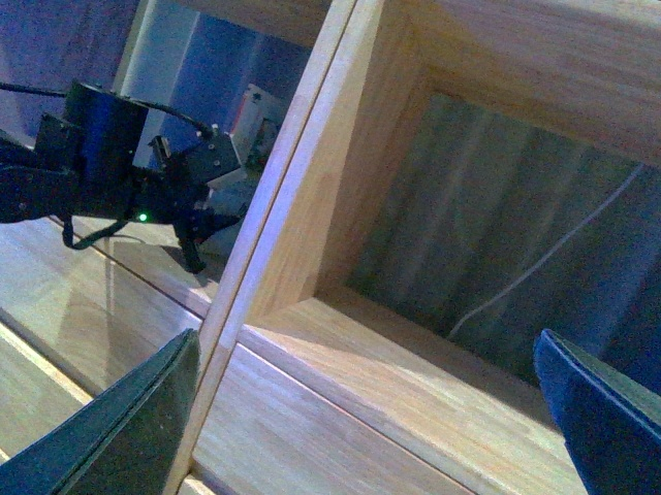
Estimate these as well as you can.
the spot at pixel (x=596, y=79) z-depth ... 35.5 cm
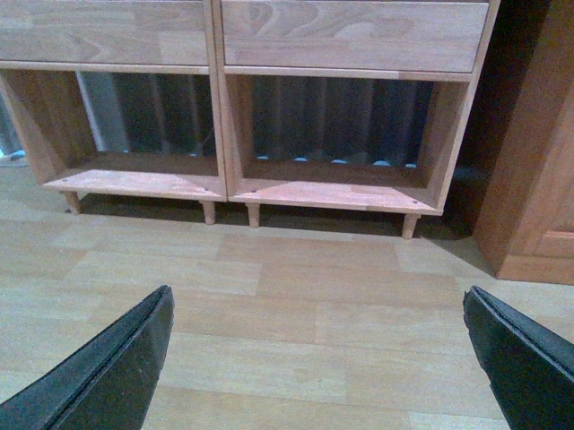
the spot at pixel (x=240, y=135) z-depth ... 102.0 cm
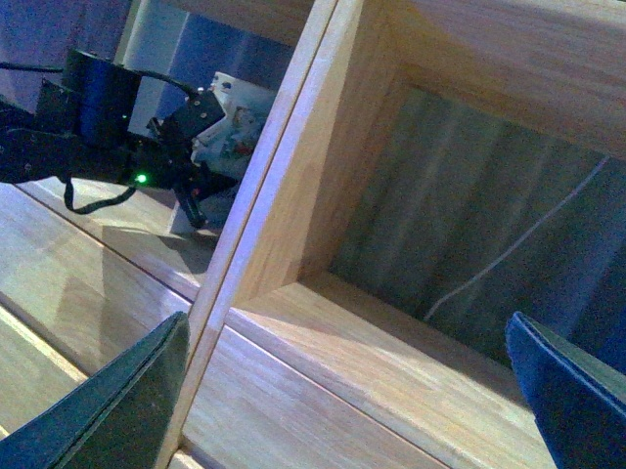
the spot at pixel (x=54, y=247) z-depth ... 48.0 cm
